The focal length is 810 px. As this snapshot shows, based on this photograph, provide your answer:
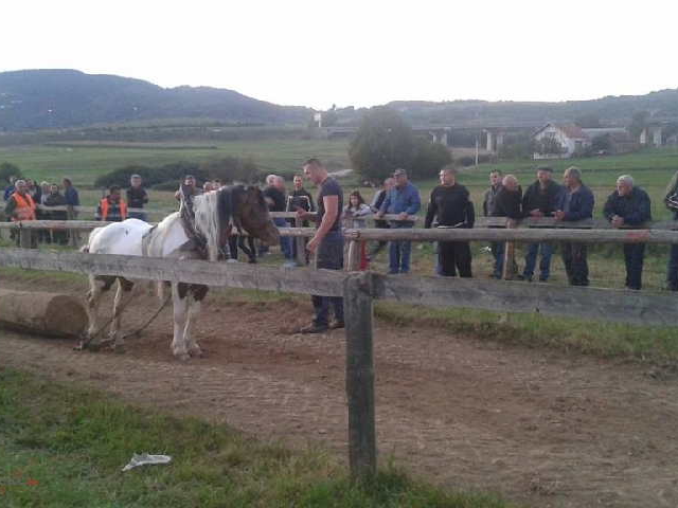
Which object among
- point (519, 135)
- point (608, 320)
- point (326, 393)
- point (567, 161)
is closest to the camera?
point (608, 320)

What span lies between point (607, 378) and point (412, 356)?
2008mm

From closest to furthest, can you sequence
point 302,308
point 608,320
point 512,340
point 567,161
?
1. point 608,320
2. point 512,340
3. point 302,308
4. point 567,161

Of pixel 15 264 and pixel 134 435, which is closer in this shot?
pixel 134 435

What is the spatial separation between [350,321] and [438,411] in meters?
2.00

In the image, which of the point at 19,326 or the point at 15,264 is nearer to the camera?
the point at 15,264

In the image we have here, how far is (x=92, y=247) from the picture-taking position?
402 inches

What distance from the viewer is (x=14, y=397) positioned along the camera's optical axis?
698cm

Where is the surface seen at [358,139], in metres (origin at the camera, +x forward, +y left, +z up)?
(38.27, -0.92, 5.42)

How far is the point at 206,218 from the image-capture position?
30.1 ft

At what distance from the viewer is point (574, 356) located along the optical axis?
27.4 ft

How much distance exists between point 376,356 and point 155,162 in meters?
60.9

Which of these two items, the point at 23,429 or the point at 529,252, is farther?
the point at 529,252

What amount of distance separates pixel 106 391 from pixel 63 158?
7615cm

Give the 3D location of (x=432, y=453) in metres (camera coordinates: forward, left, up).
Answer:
(5.40, -0.62, -1.33)

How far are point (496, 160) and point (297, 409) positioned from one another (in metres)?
49.3

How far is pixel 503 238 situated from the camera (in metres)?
8.91

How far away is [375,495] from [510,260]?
7566 mm

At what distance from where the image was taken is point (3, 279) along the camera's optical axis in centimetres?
1491

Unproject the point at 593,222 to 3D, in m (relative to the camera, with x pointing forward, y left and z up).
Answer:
(11.24, -3.51, 0.43)

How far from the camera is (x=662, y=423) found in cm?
619

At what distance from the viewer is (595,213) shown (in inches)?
931

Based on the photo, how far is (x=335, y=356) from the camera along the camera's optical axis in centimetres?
871
